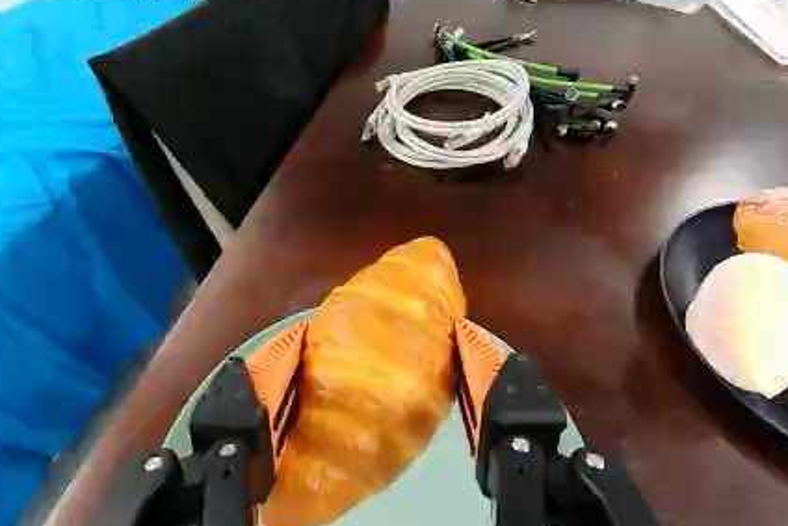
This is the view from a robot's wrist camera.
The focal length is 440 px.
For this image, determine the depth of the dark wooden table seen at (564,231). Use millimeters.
The camera is 411 millimeters from the dark wooden table seen at (564,231).

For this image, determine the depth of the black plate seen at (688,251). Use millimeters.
The camera is 382 millimeters from the black plate seen at (688,251).

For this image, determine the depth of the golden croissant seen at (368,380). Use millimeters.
The camera is 154 millimeters from the golden croissant seen at (368,380).

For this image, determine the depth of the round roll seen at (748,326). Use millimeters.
The camera is 280 millimeters from the round roll seen at (748,326).

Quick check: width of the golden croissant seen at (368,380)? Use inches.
My estimate is 2.2 inches.

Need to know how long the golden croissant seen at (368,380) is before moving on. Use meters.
It measures roughly 0.109 meters.

